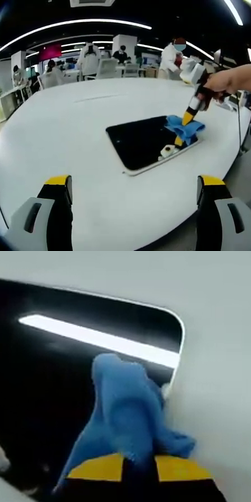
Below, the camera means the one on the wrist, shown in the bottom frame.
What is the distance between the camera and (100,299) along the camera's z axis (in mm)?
153

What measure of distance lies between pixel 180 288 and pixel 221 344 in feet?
0.15

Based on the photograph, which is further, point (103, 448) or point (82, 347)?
point (82, 347)

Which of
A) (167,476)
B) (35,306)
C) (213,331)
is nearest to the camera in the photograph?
(167,476)

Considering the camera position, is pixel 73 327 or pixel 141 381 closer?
pixel 141 381

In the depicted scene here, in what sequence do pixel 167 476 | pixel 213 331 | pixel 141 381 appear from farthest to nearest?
pixel 213 331 → pixel 141 381 → pixel 167 476

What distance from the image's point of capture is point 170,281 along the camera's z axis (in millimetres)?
147

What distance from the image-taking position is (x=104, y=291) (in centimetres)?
15.9

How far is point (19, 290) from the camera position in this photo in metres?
0.17

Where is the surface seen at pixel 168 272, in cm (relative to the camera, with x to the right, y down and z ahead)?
(2.9, -7.0, 14.8)

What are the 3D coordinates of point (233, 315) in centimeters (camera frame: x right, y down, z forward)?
(6.9, -3.7, 13.5)

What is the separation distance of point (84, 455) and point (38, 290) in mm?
127

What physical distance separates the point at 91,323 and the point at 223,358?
0.289 feet

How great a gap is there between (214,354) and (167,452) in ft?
0.21

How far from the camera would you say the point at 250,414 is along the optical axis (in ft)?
0.42

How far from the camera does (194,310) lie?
0.14 meters

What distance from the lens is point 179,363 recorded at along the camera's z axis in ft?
0.46

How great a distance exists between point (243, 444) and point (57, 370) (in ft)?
0.43

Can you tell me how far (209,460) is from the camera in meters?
0.13

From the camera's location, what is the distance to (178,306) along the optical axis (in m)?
0.14

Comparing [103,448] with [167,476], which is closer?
[167,476]

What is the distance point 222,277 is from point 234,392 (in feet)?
0.25

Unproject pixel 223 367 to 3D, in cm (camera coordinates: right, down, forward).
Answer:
(5.9, -0.5, 13.5)
